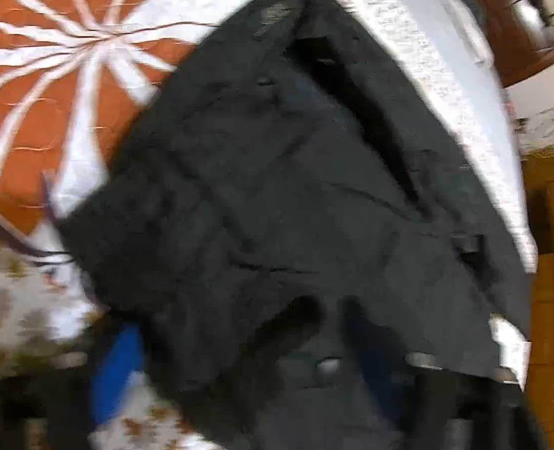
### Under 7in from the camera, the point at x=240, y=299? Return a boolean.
True

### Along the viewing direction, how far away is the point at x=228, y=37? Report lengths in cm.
15.1

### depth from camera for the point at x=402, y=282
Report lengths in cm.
19.5

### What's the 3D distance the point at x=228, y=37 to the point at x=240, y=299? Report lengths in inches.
5.6

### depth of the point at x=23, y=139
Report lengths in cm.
8.1

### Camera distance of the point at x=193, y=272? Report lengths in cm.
11.0

